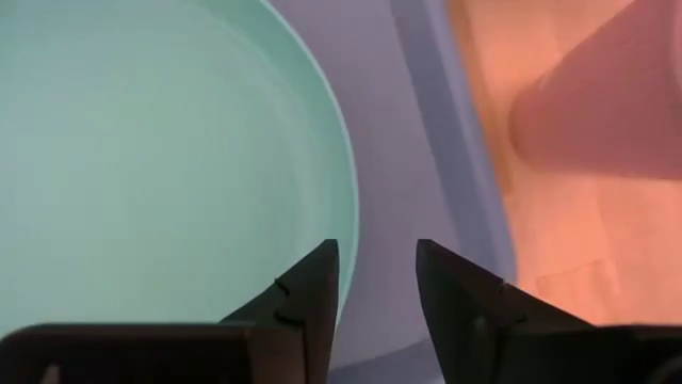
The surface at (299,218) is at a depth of 0.18 meters.
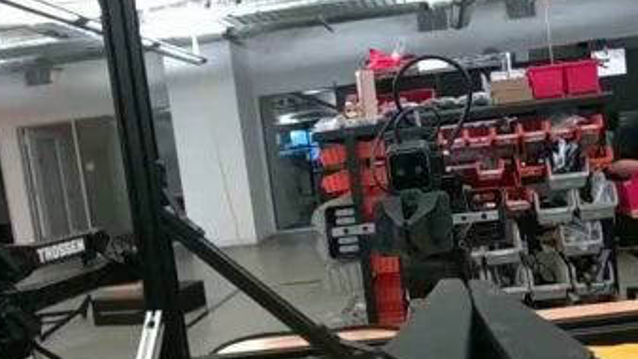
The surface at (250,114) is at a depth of 5.44 meters.
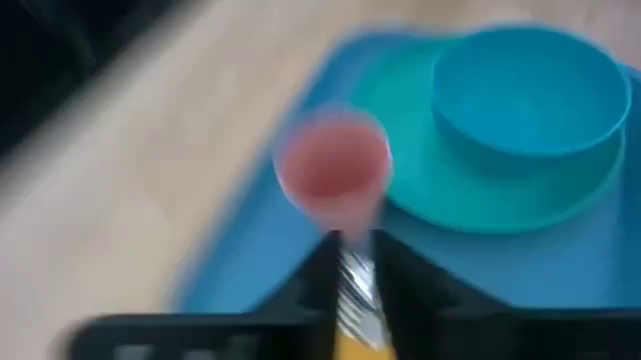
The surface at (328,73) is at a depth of 0.40 meters.
